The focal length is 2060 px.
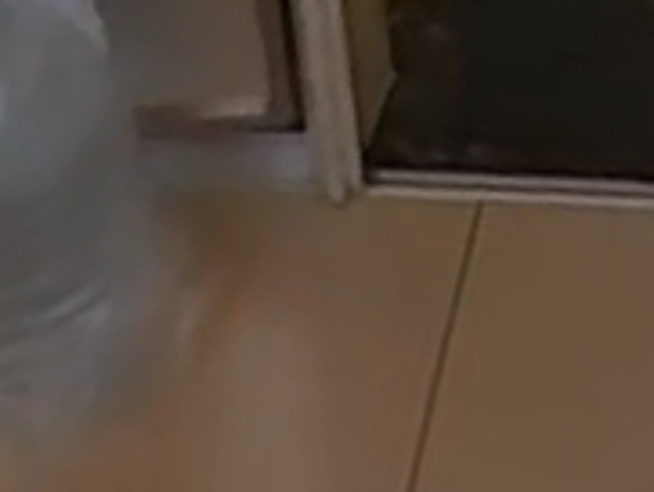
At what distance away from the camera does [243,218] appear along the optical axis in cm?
187.7

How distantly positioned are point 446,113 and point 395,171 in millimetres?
197

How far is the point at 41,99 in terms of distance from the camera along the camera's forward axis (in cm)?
155.9

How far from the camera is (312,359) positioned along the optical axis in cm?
188.7

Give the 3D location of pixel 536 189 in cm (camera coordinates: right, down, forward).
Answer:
(19.4, -5.2, 190.8)

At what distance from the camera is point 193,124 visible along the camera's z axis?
1.837 m

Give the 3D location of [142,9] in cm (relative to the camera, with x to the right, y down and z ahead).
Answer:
(-15.9, -20.5, 177.7)

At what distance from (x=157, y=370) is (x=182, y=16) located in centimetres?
32.8

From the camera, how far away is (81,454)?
6.199 feet

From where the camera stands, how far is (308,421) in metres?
1.888

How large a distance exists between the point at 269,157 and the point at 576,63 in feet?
1.272

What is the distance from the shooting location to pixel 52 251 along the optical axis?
1.620 m

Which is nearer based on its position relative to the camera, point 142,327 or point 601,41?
point 142,327

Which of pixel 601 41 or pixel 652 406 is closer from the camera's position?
pixel 652 406

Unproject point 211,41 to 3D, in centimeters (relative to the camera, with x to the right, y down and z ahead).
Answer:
(-10.1, -17.7, 178.8)

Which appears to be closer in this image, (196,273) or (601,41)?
(196,273)

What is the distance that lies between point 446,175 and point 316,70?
16.0 centimetres

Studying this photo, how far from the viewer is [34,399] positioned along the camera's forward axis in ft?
5.508

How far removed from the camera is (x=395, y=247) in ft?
6.271

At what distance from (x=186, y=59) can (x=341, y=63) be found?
152mm

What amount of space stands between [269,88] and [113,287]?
22.9 cm
